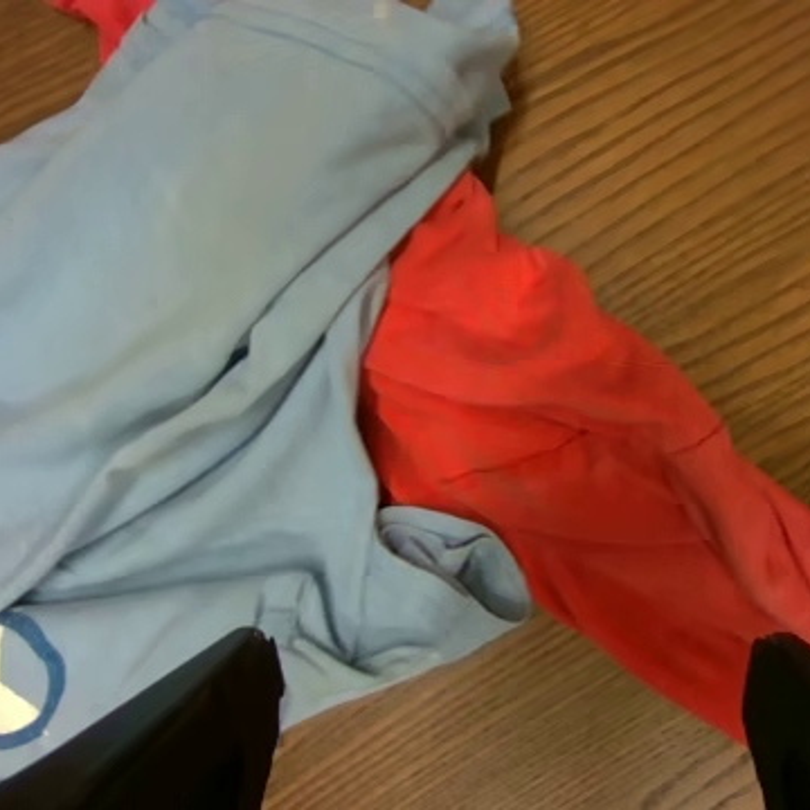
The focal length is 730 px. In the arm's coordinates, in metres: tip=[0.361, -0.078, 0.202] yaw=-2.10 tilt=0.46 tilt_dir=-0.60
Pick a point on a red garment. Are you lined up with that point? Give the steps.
Red garment: pixel (545, 430)
Going straight down, the gripper lands at: (495, 505)
Offset right in the picture ≈ 0.020 m
Offset up in the picture ≈ 0.030 m
Picture right, in the arm's axes = (cos(yaw), sin(yaw)) = (cos(-2.10), sin(-2.10)) = (-0.505, -0.863)
Picture up, in the arm's axes = (-sin(yaw), cos(yaw)) = (0.863, -0.505)
Move = offset right × picture right + offset up × picture up = 0.020 × (-0.505, -0.863) + 0.030 × (0.863, -0.505) = (0.016, -0.032) m
Target = tip + move = (0.361, -0.078) + (0.016, -0.032) = (0.377, -0.110) m
Length of the move = √(0.016² + (-0.032)²) = 0.036 m
Lined up (within 0.02 m)? 0.036 ≥ 0.02, so no
